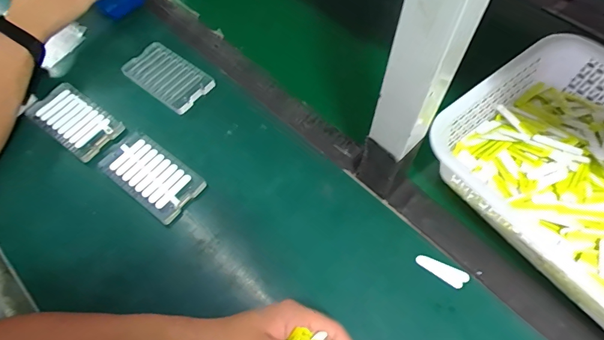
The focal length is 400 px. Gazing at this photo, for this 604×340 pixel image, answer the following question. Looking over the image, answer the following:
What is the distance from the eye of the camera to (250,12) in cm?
90.4

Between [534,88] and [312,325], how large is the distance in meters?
0.427

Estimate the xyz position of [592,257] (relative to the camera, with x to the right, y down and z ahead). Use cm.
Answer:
(28.3, 8.5, 38.5)

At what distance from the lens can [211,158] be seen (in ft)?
1.654

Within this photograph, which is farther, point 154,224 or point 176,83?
point 176,83

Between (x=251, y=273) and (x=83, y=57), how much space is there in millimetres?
423

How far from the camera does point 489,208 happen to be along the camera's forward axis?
1.396 ft

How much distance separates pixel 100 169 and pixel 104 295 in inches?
5.91

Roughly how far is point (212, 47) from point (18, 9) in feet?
0.843

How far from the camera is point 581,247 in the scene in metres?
0.392

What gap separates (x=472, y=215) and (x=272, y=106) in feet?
0.942

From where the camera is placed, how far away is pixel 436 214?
0.457 metres

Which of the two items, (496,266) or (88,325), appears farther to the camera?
(496,266)

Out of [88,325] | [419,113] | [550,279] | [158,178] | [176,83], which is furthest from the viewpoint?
[176,83]

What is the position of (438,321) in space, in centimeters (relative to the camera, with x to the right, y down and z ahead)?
(14.1, 15.7, 41.0)

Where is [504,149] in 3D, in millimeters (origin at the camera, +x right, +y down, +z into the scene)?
(239, -24, 469)

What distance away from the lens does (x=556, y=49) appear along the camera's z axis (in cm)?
48.7

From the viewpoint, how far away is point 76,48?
59.2 centimetres

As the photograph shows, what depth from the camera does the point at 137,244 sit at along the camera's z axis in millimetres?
456

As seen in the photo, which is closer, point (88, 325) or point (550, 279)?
point (88, 325)

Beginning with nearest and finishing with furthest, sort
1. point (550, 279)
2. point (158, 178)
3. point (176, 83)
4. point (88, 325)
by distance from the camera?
1. point (88, 325)
2. point (550, 279)
3. point (158, 178)
4. point (176, 83)

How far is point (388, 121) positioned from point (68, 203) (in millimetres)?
389

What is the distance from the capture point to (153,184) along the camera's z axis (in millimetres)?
472
